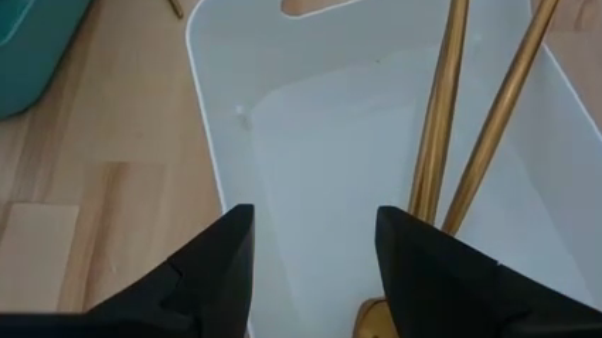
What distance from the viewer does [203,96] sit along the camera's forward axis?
6.56 inches

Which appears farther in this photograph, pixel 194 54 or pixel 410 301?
pixel 194 54

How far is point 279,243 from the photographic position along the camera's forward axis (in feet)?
0.738

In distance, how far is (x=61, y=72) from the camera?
0.276 m

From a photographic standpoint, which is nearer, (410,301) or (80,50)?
(410,301)

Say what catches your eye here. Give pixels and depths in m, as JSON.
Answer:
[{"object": "white tray", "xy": [292, 105], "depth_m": 0.249}]

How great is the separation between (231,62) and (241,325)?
5.75 inches

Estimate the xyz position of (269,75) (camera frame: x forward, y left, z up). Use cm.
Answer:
(23.7, 1.6, 4.9)

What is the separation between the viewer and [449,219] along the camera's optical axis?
189 mm

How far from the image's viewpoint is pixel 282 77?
0.242 m

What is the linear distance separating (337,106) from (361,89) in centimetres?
1.6

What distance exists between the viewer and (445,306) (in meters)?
0.075

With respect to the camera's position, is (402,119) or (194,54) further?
(402,119)

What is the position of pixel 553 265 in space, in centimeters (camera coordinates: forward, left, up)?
(21.1, -11.2, -4.3)

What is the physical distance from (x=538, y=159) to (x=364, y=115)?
0.278 ft

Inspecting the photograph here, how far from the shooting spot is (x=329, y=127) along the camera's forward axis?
0.796 ft

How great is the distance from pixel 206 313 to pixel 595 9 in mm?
282

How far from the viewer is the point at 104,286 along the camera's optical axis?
22.8 cm
